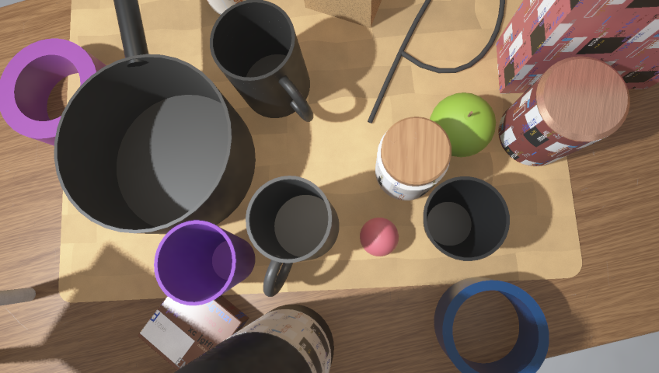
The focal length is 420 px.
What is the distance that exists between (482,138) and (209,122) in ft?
0.972

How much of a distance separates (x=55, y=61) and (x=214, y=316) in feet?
1.114

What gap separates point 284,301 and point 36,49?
1.279ft

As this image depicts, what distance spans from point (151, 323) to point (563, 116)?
0.430 metres

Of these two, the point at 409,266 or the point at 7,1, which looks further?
the point at 7,1

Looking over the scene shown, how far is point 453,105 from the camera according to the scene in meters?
0.407

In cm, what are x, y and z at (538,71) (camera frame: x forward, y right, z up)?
(40.3, 20.1, 11.1)

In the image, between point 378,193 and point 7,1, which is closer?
point 378,193

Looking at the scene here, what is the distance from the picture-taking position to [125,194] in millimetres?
475

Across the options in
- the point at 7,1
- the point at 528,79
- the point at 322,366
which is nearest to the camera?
the point at 322,366

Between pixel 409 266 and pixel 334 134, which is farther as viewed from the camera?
pixel 334 134

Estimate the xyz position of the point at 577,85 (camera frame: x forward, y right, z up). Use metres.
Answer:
(0.345, 0.205, 0.083)

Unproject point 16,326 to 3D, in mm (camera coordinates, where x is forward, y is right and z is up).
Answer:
(467, -349, -157)

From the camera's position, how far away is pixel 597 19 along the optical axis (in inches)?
12.35

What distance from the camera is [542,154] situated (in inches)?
15.61

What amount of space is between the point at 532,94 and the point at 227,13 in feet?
0.925

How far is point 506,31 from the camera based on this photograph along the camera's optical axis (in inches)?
17.18

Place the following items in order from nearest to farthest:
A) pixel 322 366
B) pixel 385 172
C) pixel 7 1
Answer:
1. pixel 322 366
2. pixel 385 172
3. pixel 7 1

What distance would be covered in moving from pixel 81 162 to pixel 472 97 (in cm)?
39.5

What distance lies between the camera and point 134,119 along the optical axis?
1.596 ft

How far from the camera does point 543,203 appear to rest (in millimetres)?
440

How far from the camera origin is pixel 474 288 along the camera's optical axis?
15.23 inches

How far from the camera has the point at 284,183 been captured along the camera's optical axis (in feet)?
1.233
